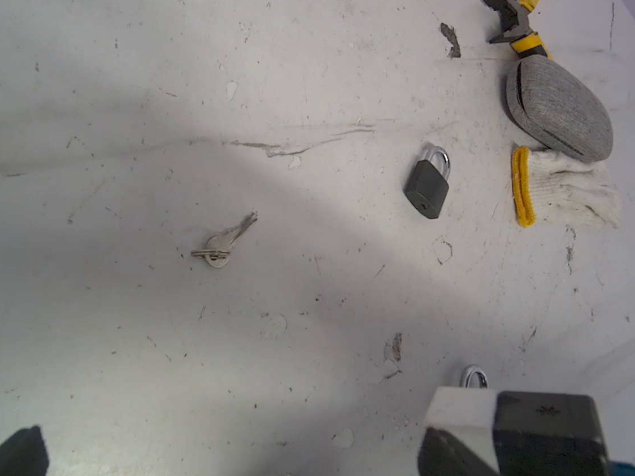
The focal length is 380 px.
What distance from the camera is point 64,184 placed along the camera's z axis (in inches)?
5.98

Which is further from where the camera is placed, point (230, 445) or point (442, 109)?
point (442, 109)

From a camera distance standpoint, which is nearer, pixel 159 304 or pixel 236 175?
pixel 159 304

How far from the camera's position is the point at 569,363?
0.449 m

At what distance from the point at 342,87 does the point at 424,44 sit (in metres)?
0.105

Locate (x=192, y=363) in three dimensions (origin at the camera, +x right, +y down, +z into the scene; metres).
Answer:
(-0.064, 0.060, 0.186)

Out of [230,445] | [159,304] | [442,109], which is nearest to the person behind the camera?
[159,304]

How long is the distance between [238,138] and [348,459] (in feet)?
0.645

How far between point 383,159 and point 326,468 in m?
0.195

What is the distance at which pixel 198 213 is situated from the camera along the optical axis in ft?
0.636

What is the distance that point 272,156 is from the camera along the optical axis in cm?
22.7

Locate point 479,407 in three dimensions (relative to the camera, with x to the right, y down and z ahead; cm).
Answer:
(5.0, 5.2, 13.9)

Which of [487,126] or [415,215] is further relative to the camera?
[487,126]

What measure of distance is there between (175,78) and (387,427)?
0.806ft

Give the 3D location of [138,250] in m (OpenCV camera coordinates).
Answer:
(-0.087, 0.006, 0.172)

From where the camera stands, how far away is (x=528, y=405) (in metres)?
0.137

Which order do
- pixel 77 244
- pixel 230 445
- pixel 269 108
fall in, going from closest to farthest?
pixel 77 244 < pixel 230 445 < pixel 269 108

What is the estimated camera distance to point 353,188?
0.269 m

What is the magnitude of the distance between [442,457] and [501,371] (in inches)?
11.96

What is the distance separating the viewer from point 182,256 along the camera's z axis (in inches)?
7.34

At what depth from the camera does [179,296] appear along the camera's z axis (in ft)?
0.603

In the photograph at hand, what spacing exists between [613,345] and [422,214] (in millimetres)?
355

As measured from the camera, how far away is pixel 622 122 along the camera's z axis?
1.955 ft
